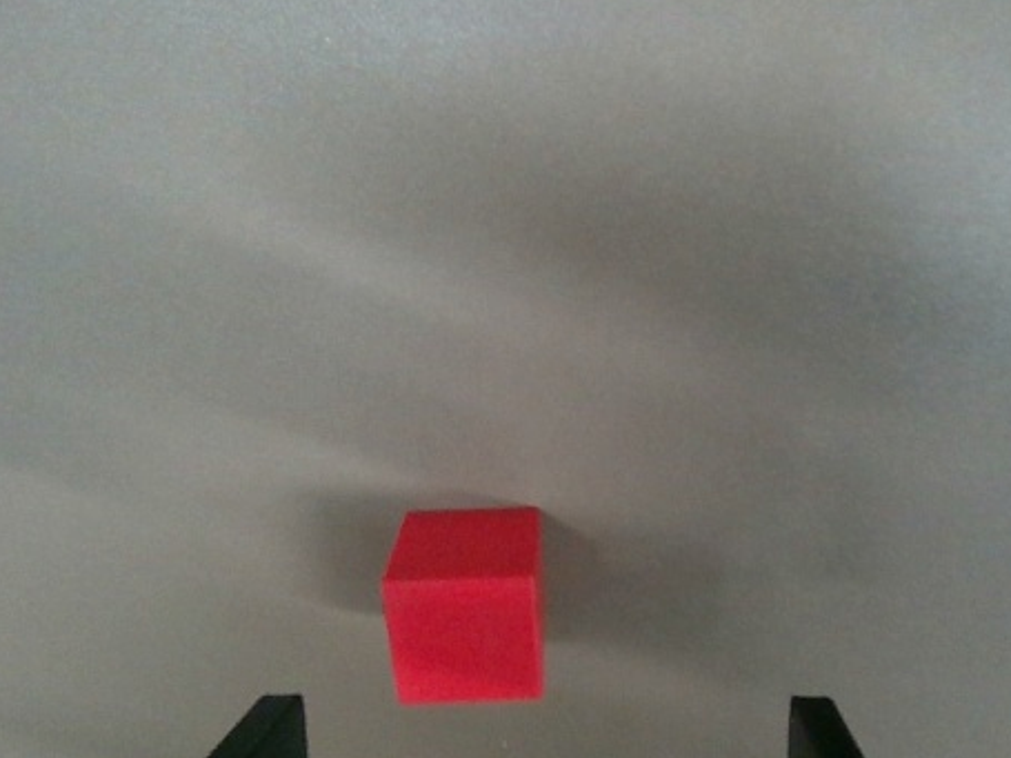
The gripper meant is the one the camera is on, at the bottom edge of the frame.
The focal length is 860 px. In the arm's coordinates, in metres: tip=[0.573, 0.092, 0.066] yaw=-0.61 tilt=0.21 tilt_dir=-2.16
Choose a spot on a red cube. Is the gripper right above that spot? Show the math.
Red cube: at (465, 607)
Going straight down, the gripper lands at: (562, 579)
Gap right in the picture ≈ -0.020 m
Gap up in the picture ≈ 0.011 m, ignoring height (the point only appears below the landing spot because of the viewpoint)
Picture right, in the arm's axes = (cos(yaw), sin(yaw)) = (cos(-0.61), sin(-0.61)) = (0.820, -0.573)
Picture up, in the arm's axes = (-sin(yaw), cos(yaw)) = (0.573, 0.820)
Move = gap right × picture right + gap up × picture up = -0.020 × (0.820, -0.573) + 0.011 × (0.573, 0.820) = (-0.010, 0.020) m
New position = tip + move = (0.573, 0.092) + (-0.010, 0.020) = (0.563, 0.112) m
Length of the move = √((-0.010)² + 0.020²) = 0.022 m
Lined up (within 0.02 m)? 0.022 ≥ 0.02, so no
